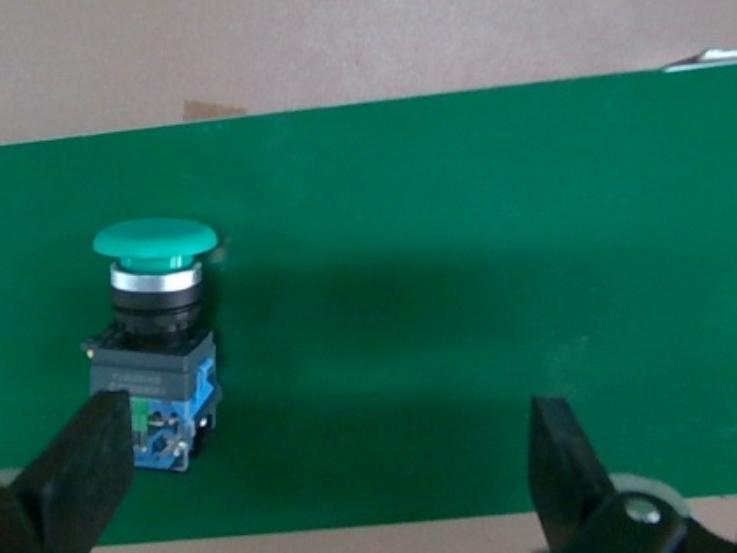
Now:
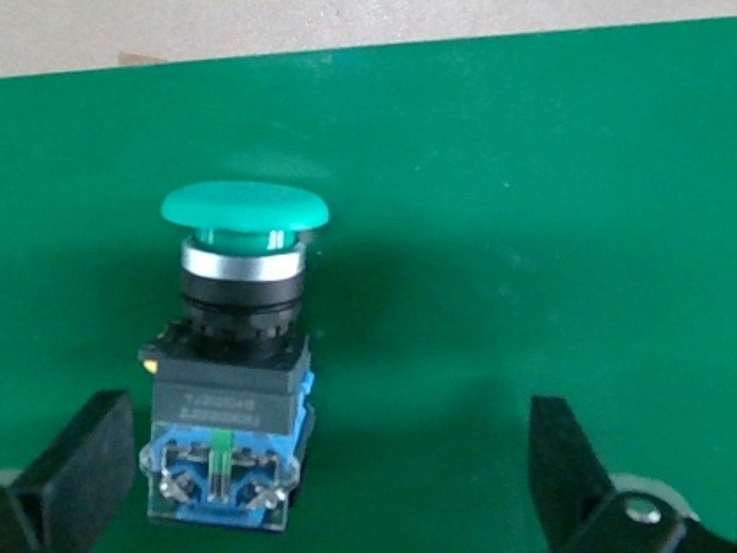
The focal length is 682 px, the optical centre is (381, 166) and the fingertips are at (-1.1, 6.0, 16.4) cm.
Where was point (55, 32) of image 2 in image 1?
[134, 86]
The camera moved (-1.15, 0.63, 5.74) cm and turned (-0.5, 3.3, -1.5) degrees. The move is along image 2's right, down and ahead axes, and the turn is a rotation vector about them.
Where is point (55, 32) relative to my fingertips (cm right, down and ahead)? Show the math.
Same point in image 1: (134, 86)
Lens distortion: small
Without the rotation = (134, 86) rotated by (0.5, -3.3, 1.5) degrees = (91, 71)
Shift in y = 71 − 32 = 39 px
Pixels from centre = 71 − 166 = -95 px
Depth = (focal length × move down − pixels from centre × move ahead) / shift = (682 × 0.63 − (-95) × 5.74) / 39 = (429.66 − (-545.3)) / 39 = 974.96 / 39 = 25.0 cm
Right of the camera ≈ -12.1 cm
Down from the camera ≈ -5.0 cm
From the fingertips = (right, down, depth) − fingertips = (-12.1, -5.0, 25.0) − (-1.1, 6.0, 16.4) = (-11.0, -11.0, 8.6) cm
Would closing now pinch that exact spot? no
